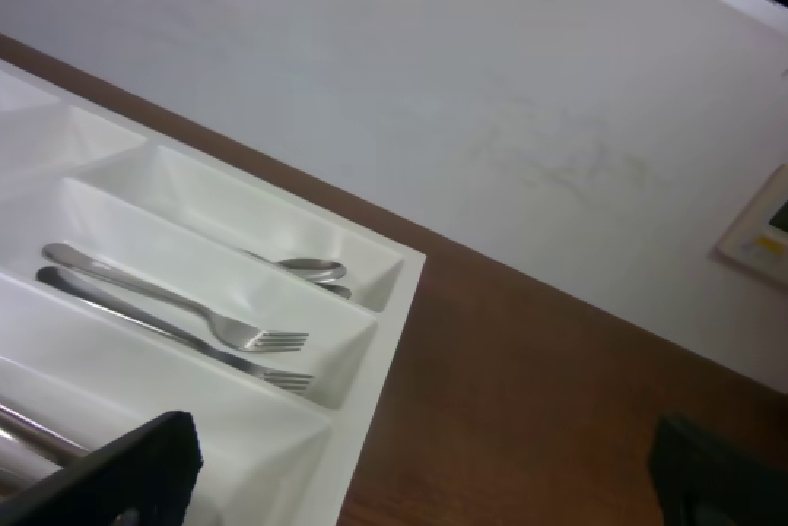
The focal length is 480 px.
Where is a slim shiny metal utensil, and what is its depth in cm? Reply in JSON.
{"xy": [321, 271], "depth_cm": 41.6}
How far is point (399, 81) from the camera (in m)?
0.559
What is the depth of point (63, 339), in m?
0.245
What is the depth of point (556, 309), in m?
0.584
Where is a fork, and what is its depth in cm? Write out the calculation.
Pixel: (242, 336)
Opposite edges: (45, 258), (295, 350)
Span in the image = sqrt((295 - 45)**2 + (350 - 258)**2) = 266 px
Physical span ~ 17.8 cm
Distance from the camera = focal length * physical span / span in the image = 480 * 17.8 / 266 = 32.1 cm
